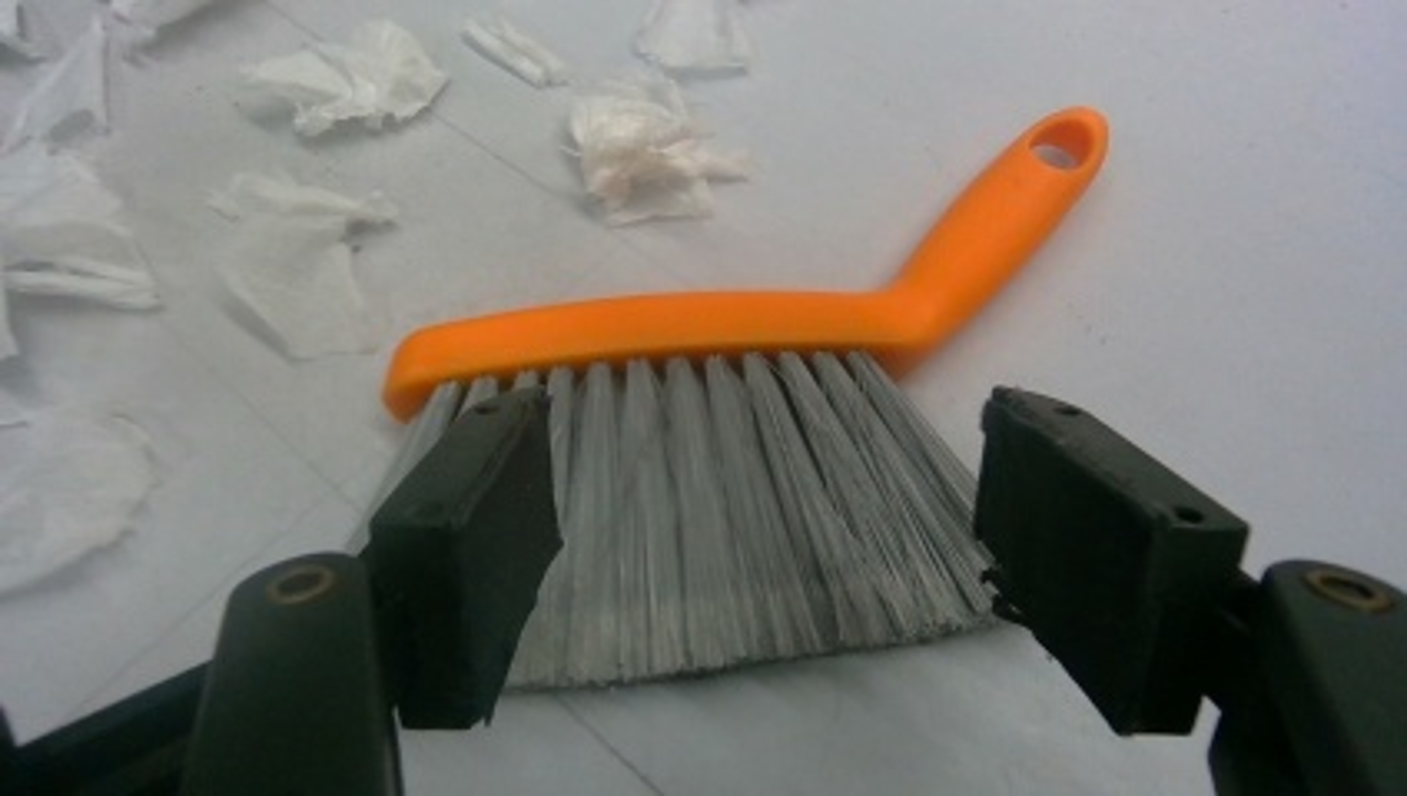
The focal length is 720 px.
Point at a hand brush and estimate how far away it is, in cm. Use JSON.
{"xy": [764, 489], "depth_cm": 14.3}
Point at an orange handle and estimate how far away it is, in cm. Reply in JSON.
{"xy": [890, 323], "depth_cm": 16.0}
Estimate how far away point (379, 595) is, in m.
0.067
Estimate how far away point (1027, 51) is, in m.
0.242
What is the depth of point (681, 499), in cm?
14.2
